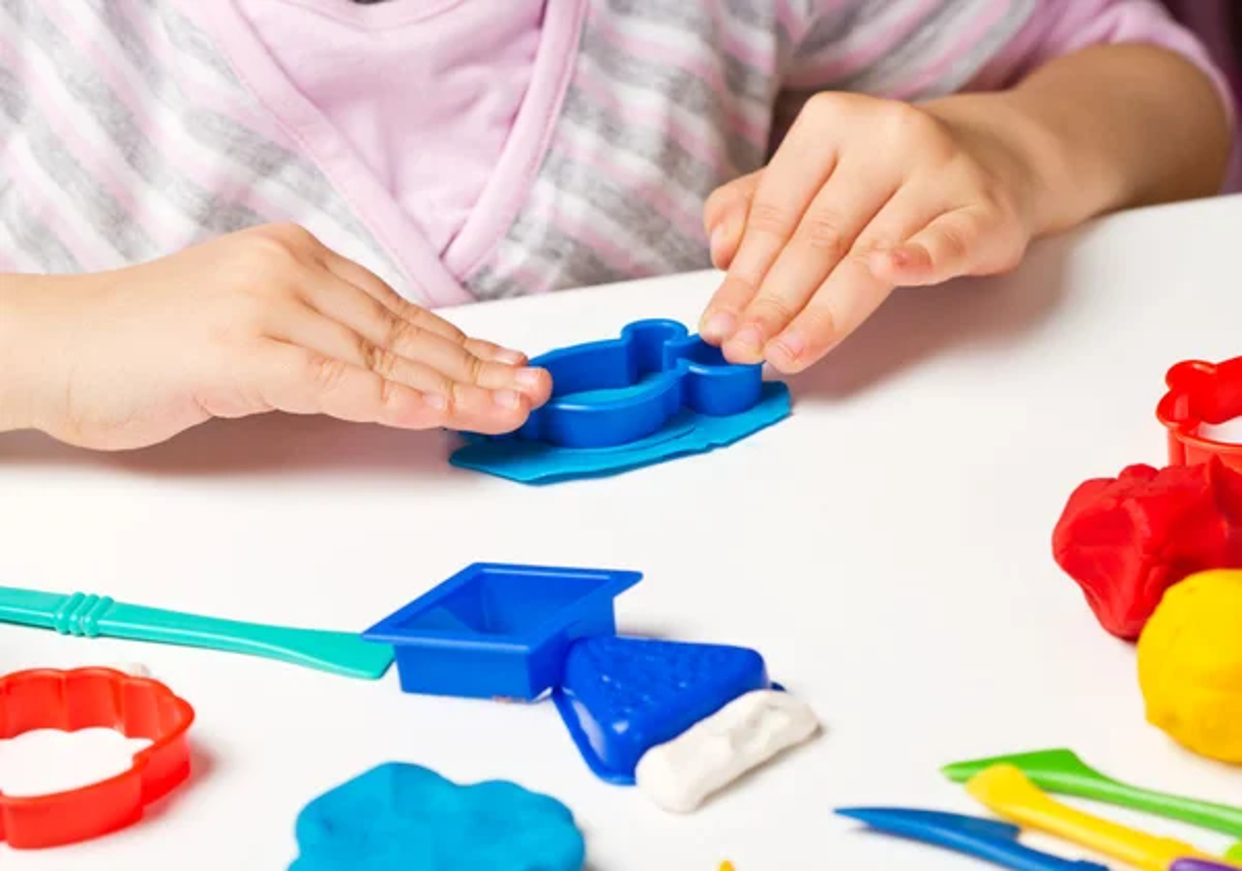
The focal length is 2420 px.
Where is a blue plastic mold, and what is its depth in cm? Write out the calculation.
Location: (499, 629)
Opposite edges: (396, 656), (640, 578)
Apparent size = √((640 − 396)² + (656 − 578)²) = 256 px
Actual size ≈ 5.0 cm
Depth = focal length × actual size / apparent size = 2420 × 5.0 / 256 = 47.3 cm
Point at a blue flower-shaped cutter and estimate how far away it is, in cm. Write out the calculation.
Location: (636, 385)
Opposite edges: (516, 433), (760, 367)
Apparent size = √((760 − 516)² + (433 − 367)²) = 253 px
Actual size ≈ 6.1 cm
Depth = focal length × actual size / apparent size = 2420 × 6.1 / 253 = 58.3 cm
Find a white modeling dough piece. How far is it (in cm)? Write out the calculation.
Location: (723, 747)
Opposite edges: (642, 791), (806, 704)
Apparent size = √((806 − 642)² + (791 − 704)²) = 186 px
Actual size ≈ 3.3 cm
Depth = focal length × actual size / apparent size = 2420 × 3.3 / 186 = 42.9 cm
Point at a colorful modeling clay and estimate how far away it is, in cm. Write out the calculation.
Location: (624, 456)
Opposite edges: (454, 464), (789, 410)
Apparent size = √((789 − 454)² + (464 − 410)²) = 339 px
Actual size ≈ 8.0 cm
Depth = focal length × actual size / apparent size = 2420 × 8.0 / 339 = 57.1 cm
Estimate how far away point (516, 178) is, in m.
0.725
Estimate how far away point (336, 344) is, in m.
0.571
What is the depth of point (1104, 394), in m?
0.576
